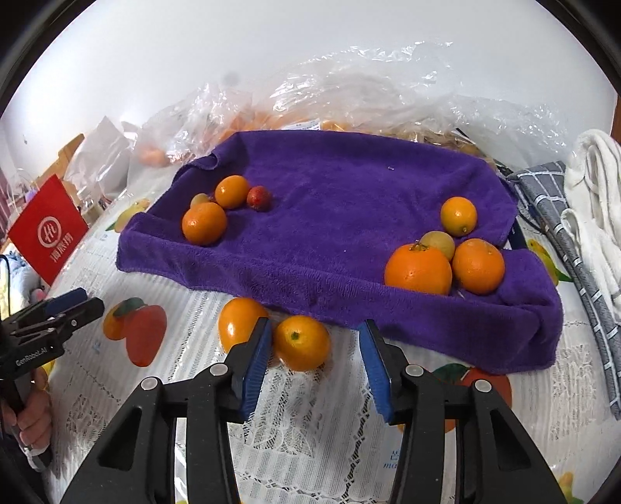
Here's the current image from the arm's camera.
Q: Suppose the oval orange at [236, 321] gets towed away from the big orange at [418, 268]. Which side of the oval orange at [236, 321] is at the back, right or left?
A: right
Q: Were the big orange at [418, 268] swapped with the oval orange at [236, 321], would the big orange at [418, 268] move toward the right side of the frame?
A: no
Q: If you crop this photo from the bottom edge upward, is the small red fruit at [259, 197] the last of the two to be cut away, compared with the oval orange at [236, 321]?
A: yes
